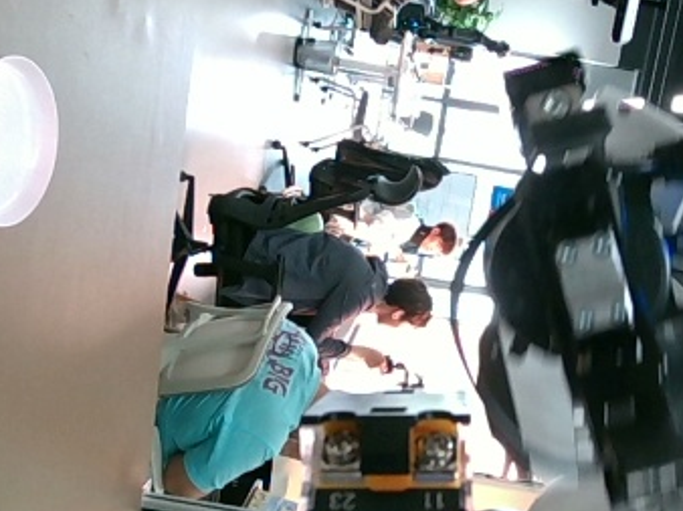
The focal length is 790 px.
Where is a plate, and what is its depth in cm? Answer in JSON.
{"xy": [5, 108], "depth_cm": 84.8}
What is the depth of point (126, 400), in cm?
139.0
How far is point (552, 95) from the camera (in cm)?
25.8
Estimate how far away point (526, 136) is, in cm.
25.9
